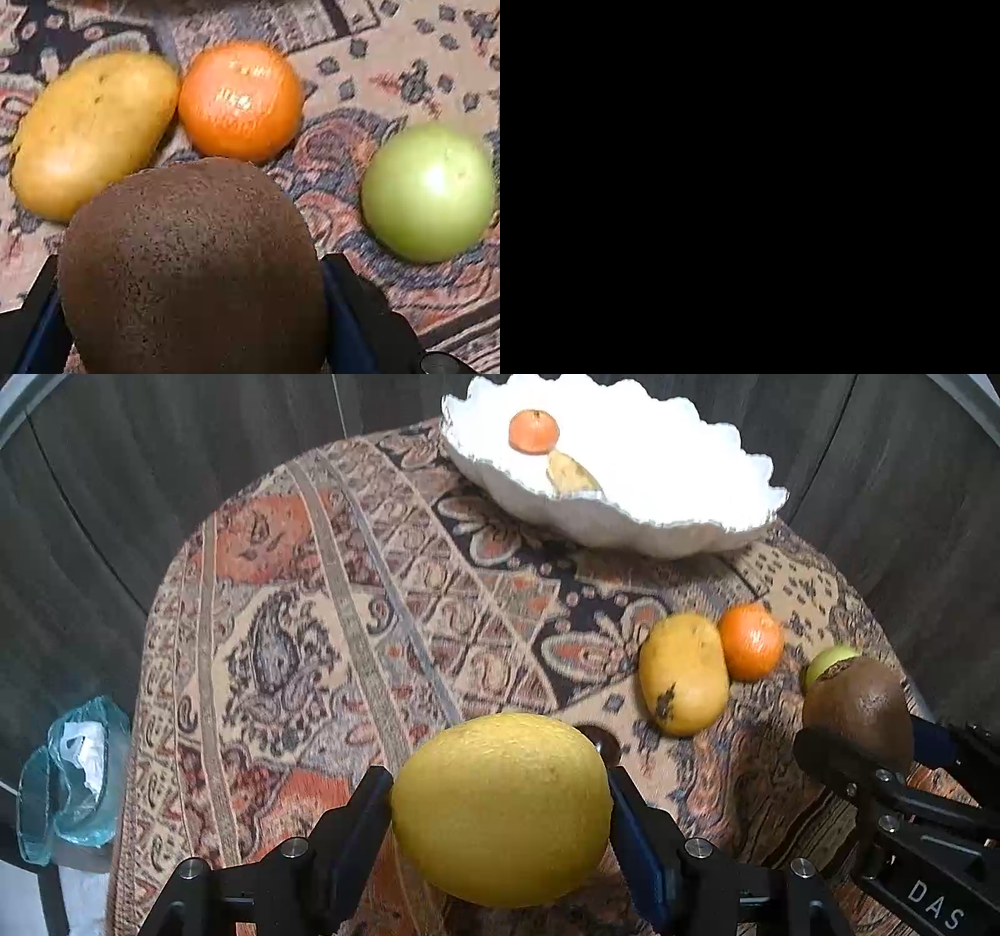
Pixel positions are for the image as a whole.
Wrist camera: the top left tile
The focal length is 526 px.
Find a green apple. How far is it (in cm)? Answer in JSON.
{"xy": [430, 193], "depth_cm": 15.1}
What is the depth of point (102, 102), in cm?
18.0
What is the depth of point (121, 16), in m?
0.246
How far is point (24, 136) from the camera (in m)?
0.174
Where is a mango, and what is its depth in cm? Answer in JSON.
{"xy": [92, 131], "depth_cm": 17.3}
